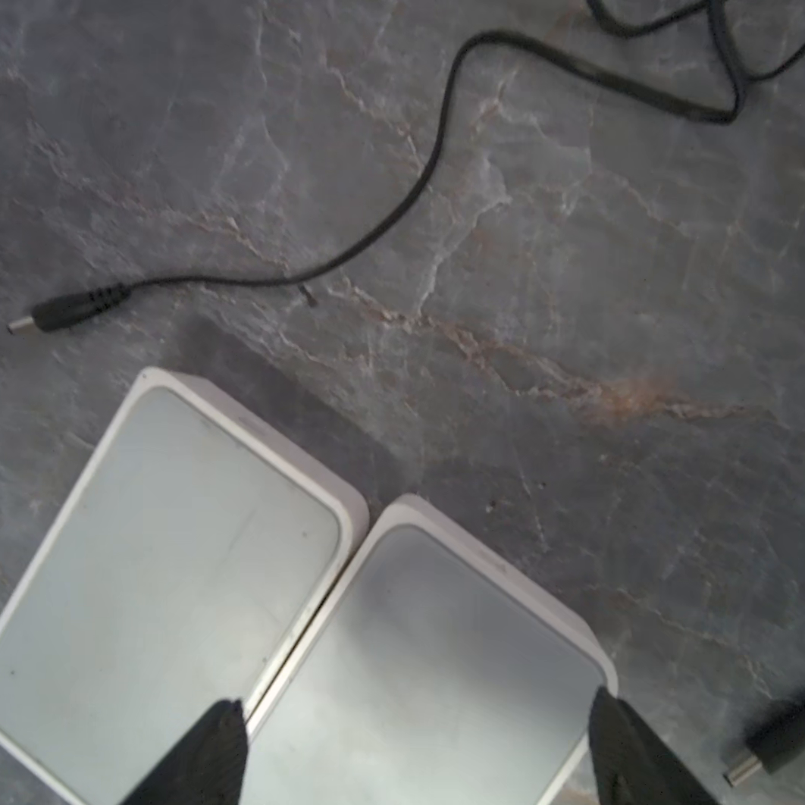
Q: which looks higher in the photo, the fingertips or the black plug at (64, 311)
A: In the photo, the black plug at (64, 311) appears higher than the fingertips.
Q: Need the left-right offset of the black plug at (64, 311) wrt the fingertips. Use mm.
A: Maybe 104 mm to the left.
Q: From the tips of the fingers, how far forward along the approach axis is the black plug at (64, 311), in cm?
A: Still 9.2 cm.
